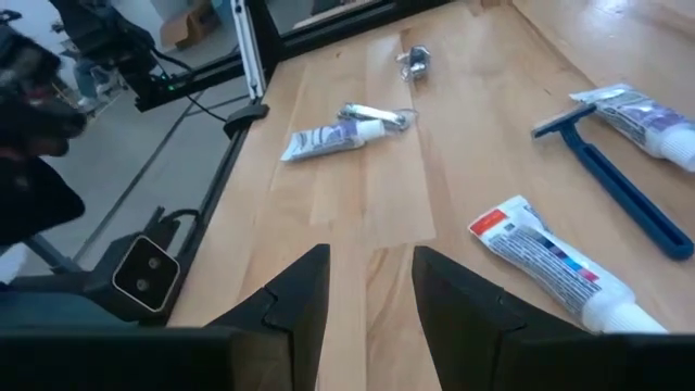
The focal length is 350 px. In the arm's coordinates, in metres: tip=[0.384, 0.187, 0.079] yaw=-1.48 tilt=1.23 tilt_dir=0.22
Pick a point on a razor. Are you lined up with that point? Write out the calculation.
Razor: at (614, 179)
Spot straight below the gripper: (435, 373)
Offset right in the image ≈ 0.120 m
Offset up in the image ≈ 0.085 m
Image right, in the arm's axes = (cos(yaw), sin(yaw)) = (cos(-1.48), sin(-1.48)) = (0.091, -0.996)
Image up, in the arm's axes = (-sin(yaw), cos(yaw)) = (0.996, 0.091)
Move = offset right * image right + offset up * image up = 0.120 * (0.091, -0.996) + 0.085 * (0.996, 0.091) = (0.096, -0.112) m
New position = tip + move = (0.384, 0.187) + (0.096, -0.112) = (0.480, 0.075) m
Distance to move = sqrt(0.096^2 + (-0.112)^2) = 0.148 m
Lined up (within 0.02 m)? 0.148 >= 0.02, so no
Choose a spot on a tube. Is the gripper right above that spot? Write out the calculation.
Tube: at (554, 261)
Spot straight below the gripper: (435, 373)
Offset right in the image ≈ 0.066 m
Offset up in the image ≈ 0.033 m
Image right, in the arm's axes = (cos(yaw), sin(yaw)) = (cos(-1.48), sin(-1.48)) = (0.091, -0.996)
Image up, in the arm's axes = (-sin(yaw), cos(yaw)) = (0.996, 0.091)
Move = offset right * image right + offset up * image up = 0.066 * (0.091, -0.996) + 0.033 * (0.996, 0.091) = (0.039, -0.063) m
New position = tip + move = (0.384, 0.187) + (0.039, -0.063) = (0.423, 0.124) m
Distance to move = sqrt(0.039^2 + (-0.063)^2) = 0.074 m
Lined up (within 0.02 m)? 0.074 >= 0.02, so no
